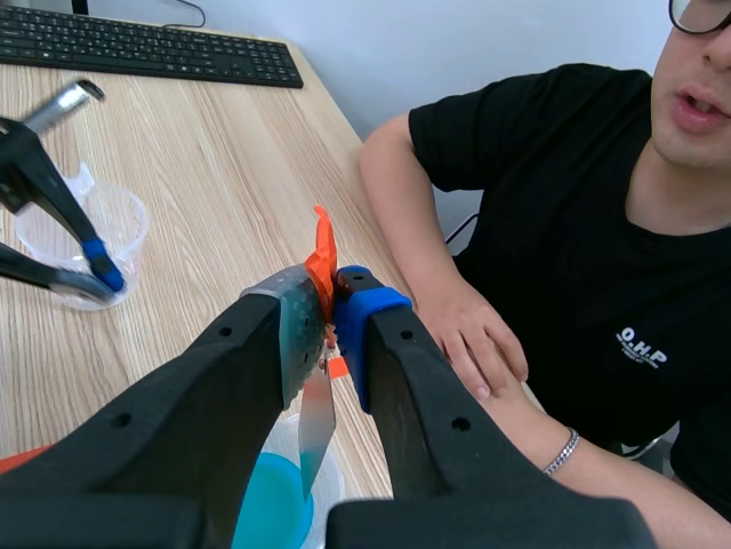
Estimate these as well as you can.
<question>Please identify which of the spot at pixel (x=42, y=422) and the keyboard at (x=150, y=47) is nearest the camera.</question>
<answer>The spot at pixel (x=42, y=422).</answer>
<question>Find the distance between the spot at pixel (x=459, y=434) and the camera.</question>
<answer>6.4 cm.</answer>
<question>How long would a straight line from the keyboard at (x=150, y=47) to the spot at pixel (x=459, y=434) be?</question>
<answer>76.9 cm.</answer>
